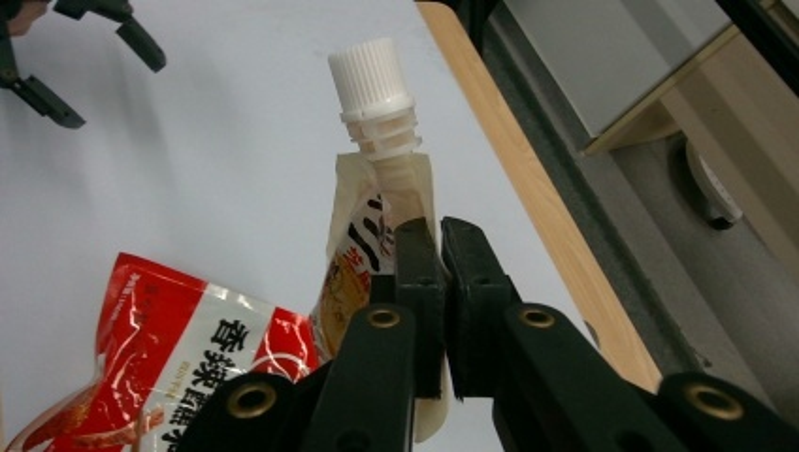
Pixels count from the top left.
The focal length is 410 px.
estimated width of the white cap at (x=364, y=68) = 1.5 cm
